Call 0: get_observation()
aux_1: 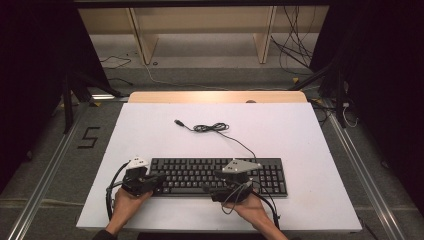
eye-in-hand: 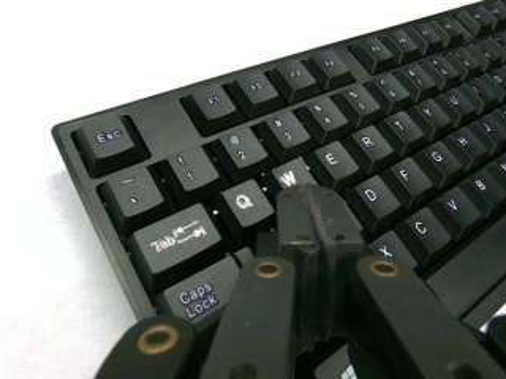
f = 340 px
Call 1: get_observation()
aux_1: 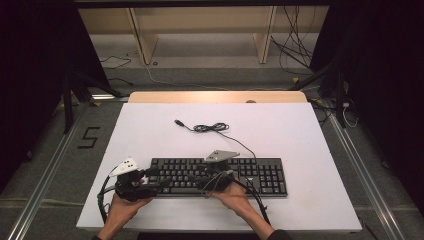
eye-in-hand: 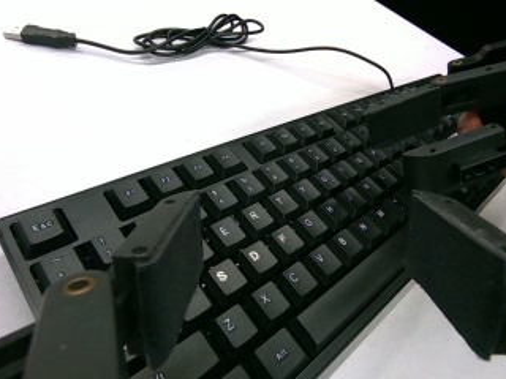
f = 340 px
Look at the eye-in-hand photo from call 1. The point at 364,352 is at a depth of 0.162 meters.
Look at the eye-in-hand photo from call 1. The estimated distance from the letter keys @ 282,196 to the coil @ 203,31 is 0.201 meters.
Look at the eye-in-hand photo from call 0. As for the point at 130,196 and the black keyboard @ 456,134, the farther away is the black keyboard @ 456,134.
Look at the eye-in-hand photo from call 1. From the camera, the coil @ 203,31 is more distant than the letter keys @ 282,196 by 0.124 meters.
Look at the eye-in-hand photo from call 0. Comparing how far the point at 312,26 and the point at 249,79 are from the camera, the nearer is the point at 249,79.
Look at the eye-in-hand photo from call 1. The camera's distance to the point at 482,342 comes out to 0.066 meters.
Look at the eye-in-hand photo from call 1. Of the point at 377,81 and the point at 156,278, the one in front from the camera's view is the point at 156,278.
